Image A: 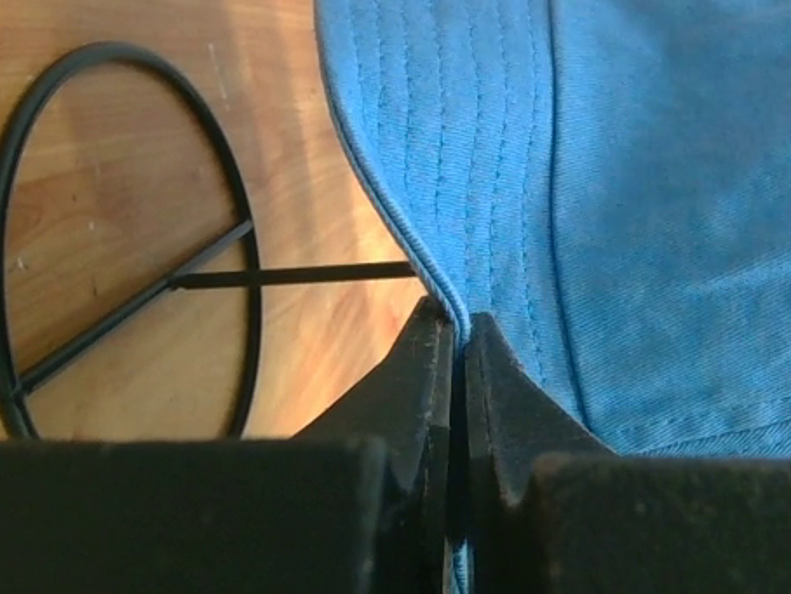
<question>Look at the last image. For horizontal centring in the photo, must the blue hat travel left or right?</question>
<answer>Left.</answer>
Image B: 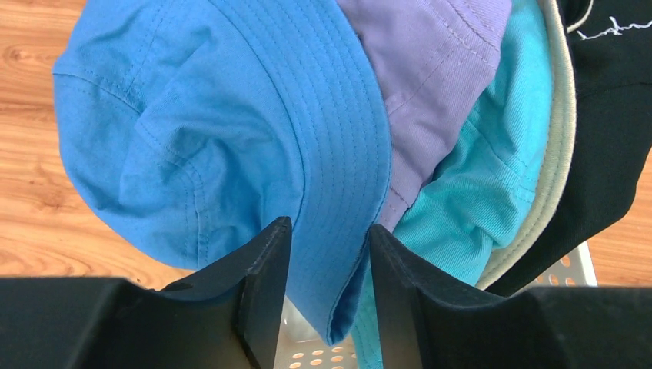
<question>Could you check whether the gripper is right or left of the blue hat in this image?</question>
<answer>Right.</answer>
